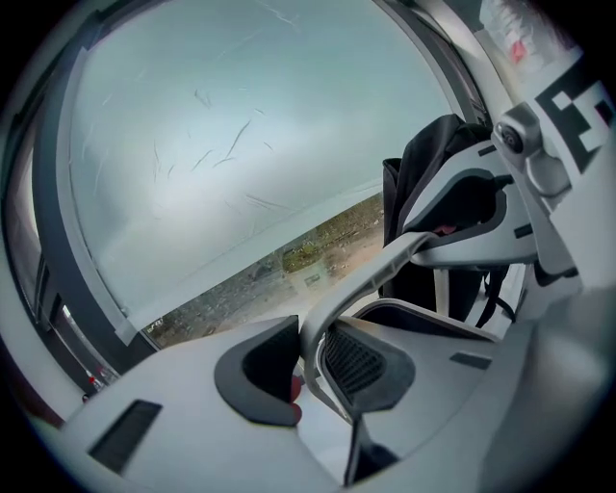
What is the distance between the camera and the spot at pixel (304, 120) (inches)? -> 10.3
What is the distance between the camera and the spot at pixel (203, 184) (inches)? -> 9.2
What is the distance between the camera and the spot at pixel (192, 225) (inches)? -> 9.6
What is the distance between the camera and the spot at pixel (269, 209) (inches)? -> 11.0
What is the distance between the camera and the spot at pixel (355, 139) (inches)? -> 12.0
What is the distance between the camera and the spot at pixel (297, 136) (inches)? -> 10.4
